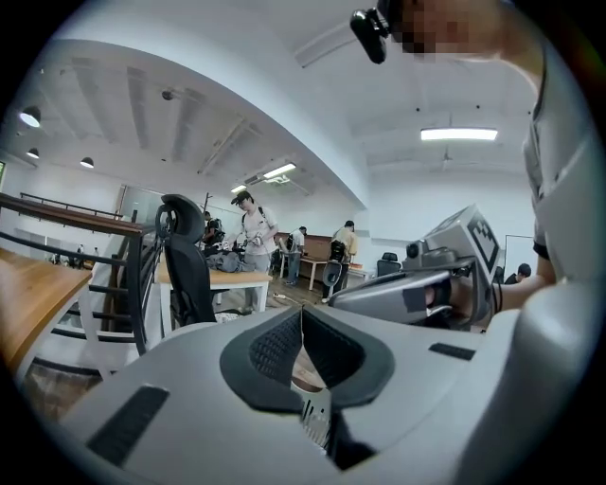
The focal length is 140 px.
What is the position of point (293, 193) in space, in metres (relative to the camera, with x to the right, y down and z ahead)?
(-0.262, -1.525, 4.700)

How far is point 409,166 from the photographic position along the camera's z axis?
2.484 metres

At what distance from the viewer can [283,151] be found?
3.318 meters

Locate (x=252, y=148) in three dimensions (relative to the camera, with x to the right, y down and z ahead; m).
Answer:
(-1.283, -2.403, 3.318)

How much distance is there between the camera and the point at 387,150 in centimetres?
243.8

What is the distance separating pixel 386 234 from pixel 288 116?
9.456 ft

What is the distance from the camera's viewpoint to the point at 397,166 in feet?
8.628

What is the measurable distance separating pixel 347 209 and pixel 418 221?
1729 millimetres

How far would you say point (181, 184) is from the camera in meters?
4.215

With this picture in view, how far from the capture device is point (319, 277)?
12.287 feet

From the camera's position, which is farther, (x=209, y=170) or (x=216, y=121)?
(x=209, y=170)

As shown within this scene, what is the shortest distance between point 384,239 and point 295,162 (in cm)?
278.6

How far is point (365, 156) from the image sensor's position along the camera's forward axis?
9.231 feet

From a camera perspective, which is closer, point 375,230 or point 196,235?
point 196,235

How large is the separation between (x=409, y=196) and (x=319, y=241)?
2.496 meters

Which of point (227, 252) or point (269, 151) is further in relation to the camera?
point (269, 151)

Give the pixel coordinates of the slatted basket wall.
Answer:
[314,418]

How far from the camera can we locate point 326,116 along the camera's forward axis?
5.444 feet
